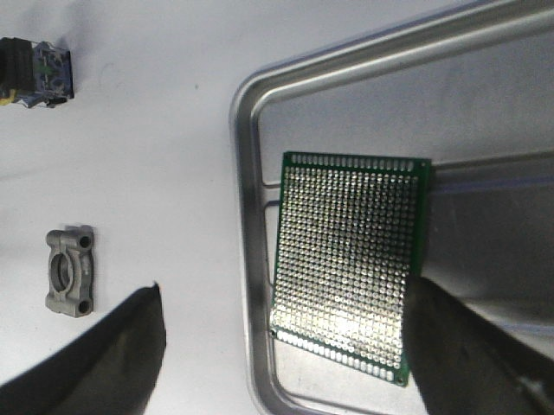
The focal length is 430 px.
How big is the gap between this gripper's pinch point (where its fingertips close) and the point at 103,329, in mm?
47

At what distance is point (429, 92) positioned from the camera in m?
0.146

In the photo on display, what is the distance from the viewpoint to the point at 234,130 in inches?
7.38

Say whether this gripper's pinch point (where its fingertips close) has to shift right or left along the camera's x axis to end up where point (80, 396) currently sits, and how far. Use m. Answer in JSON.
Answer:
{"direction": "left", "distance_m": 0.035}

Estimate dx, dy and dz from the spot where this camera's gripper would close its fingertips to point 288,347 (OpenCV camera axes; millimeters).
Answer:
(3, 32, 65)

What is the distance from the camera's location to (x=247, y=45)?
0.196m

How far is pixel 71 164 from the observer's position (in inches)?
11.27

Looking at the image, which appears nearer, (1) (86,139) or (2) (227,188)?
(2) (227,188)

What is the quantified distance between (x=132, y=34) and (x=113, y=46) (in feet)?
0.062

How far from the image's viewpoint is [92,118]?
0.271 metres

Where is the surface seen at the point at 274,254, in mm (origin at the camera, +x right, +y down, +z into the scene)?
(0, 25, 185)

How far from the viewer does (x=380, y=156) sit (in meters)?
0.157

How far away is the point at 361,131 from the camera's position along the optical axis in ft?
0.529

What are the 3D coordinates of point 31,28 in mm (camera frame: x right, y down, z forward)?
(-179, -124, 317)

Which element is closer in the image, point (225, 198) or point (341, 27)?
point (341, 27)

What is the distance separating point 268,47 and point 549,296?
0.141m

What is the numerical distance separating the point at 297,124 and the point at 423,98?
0.052 meters

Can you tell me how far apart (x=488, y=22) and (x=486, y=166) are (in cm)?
4.5

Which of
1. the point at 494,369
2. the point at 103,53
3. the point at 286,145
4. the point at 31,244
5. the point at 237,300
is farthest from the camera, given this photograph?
the point at 31,244

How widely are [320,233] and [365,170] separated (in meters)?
0.031

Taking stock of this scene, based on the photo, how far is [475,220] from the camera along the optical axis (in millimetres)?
138

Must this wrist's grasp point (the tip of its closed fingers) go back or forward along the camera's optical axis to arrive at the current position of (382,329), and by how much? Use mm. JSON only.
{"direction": "forward", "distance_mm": 39}

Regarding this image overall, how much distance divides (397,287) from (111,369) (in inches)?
4.01

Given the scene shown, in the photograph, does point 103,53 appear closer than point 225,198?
No

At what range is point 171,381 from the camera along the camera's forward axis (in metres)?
0.230

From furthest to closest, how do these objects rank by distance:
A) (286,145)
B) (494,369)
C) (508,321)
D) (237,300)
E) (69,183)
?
(69,183) → (237,300) → (286,145) → (508,321) → (494,369)

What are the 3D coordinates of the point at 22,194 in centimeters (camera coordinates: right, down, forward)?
(-19.3, -0.2, 32.9)
